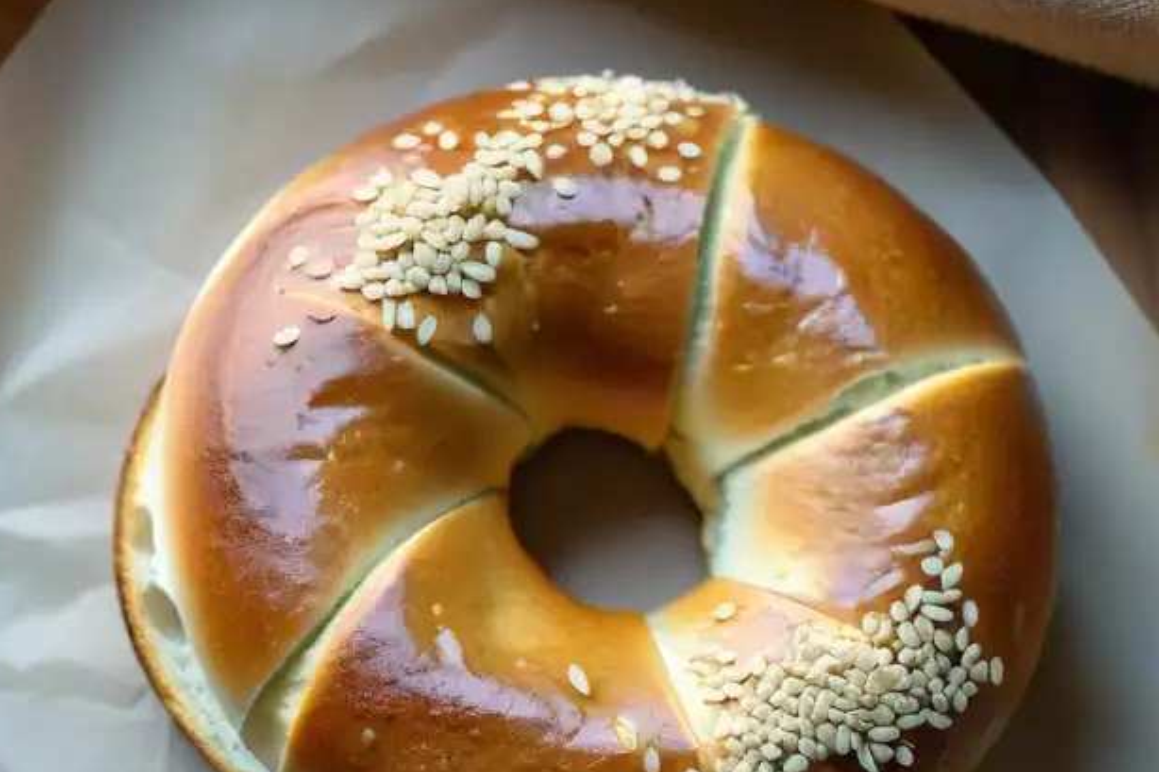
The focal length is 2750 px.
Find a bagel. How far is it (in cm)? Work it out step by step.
Pixel: (425, 569)
Endpoints: (123, 491), (1052, 538)
Size in pixels = sqrt((1052 - 123)^2 + (538 - 491)^2) = 930 px
Physical size: about 10.7 cm
Depth = focal length * physical size / size in pixels = 2750 * 10.7 / 930 = 31.6 cm
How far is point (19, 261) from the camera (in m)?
0.345
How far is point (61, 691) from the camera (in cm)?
33.8
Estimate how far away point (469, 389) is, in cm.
32.1
